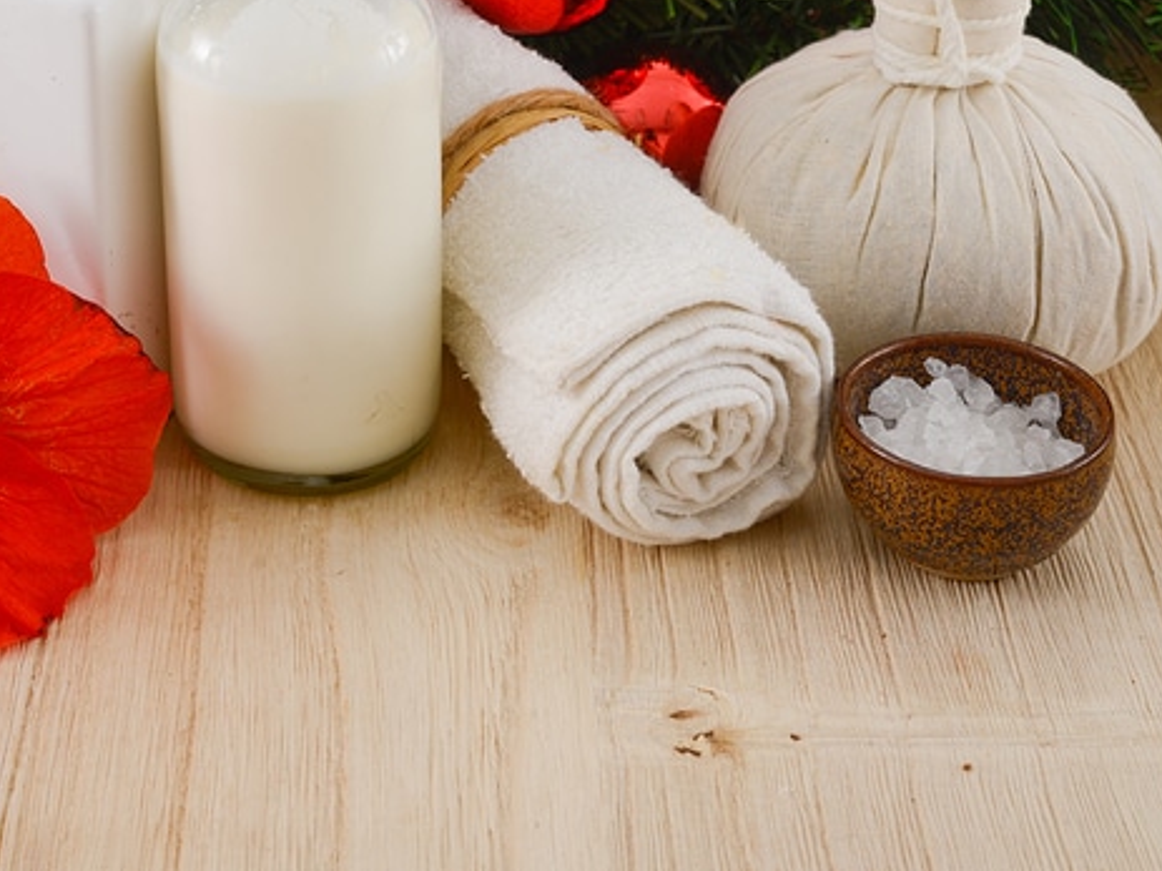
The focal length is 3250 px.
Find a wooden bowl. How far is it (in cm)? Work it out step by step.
Location: (975, 500)
Opposite edges: (836, 463), (1113, 463)
Apparent size = 1113 - 836 = 277 px
Physical size: about 6.1 cm
Depth = focal length * physical size / apparent size = 3250 * 6.1 / 277 = 71.6 cm
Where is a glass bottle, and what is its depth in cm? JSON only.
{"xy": [302, 189], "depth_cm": 72.7}
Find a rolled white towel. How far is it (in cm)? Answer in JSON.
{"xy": [616, 307], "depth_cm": 72.1}
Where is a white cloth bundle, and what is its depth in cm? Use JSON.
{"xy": [957, 101], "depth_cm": 76.6}
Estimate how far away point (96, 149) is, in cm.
74.4
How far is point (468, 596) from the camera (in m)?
0.73
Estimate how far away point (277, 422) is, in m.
0.75
